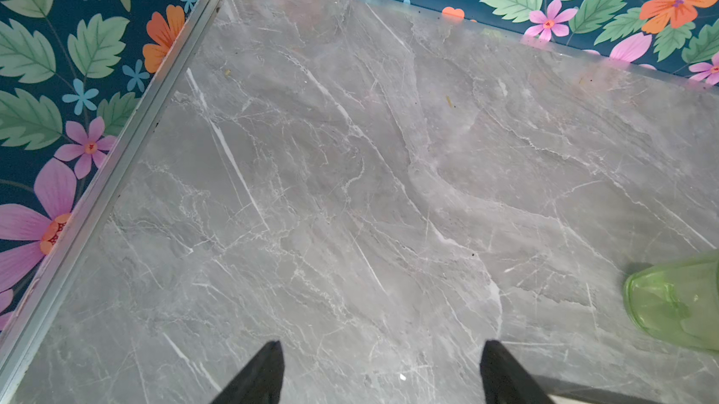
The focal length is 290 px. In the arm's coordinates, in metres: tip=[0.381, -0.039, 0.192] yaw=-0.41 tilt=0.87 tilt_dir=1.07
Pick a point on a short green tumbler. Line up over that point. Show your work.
Short green tumbler: pixel (711, 309)
Spot straight below the gripper: (362, 336)
Offset right in the image ≈ 0.251 m
Offset up in the image ≈ 0.017 m
Image right, in the arm's axes = (cos(yaw), sin(yaw)) = (cos(-0.41), sin(-0.41)) = (0.917, -0.399)
Image up, in the arm's axes = (-sin(yaw), cos(yaw)) = (0.399, 0.917)
Move = offset right × image right + offset up × image up = 0.251 × (0.917, -0.399) + 0.017 × (0.399, 0.917) = (0.237, -0.085) m
New position = tip + move = (0.381, -0.039) + (0.237, -0.085) = (0.618, -0.124) m
Length of the move = √(0.237² + (-0.085)²) = 0.252 m
Lined up before the move (within 0.02 m)? 0.252 ≥ 0.02, so no
